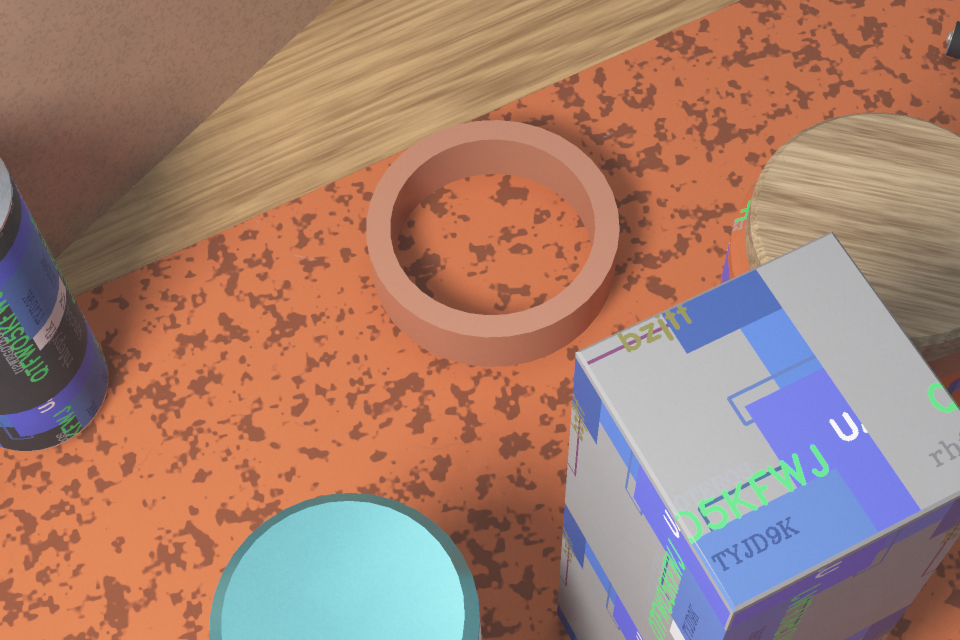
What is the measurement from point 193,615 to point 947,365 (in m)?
0.264

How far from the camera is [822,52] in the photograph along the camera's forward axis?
2.122 feet

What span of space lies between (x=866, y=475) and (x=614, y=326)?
9.80 inches

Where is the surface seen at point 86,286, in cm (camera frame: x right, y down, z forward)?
(-15.0, -1.3, 60.2)

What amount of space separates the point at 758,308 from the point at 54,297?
0.250m

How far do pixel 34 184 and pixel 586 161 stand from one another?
20.3 centimetres

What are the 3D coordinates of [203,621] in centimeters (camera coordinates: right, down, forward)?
(-9.5, 10.3, 54.0)

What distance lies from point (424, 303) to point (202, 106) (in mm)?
135

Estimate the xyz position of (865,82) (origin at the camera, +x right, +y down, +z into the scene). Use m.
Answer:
(0.156, -0.096, 0.639)

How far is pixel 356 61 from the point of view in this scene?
649 mm

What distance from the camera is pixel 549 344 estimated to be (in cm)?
57.7

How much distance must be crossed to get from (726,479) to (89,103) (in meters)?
0.317

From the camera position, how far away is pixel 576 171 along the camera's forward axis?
1.947 feet

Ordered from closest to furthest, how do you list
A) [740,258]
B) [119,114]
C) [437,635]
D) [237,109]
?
[437,635], [740,258], [119,114], [237,109]

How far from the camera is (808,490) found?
13.53 inches

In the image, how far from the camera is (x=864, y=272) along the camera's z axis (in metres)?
0.451

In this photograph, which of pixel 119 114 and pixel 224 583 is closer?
pixel 224 583

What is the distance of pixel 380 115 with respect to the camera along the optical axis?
63.6cm

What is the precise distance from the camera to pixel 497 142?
0.603 metres

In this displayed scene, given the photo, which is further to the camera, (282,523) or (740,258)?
(740,258)

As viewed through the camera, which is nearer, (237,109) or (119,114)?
(119,114)

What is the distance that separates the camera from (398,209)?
0.598 m

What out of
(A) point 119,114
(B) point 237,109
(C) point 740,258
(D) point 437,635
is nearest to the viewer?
(D) point 437,635
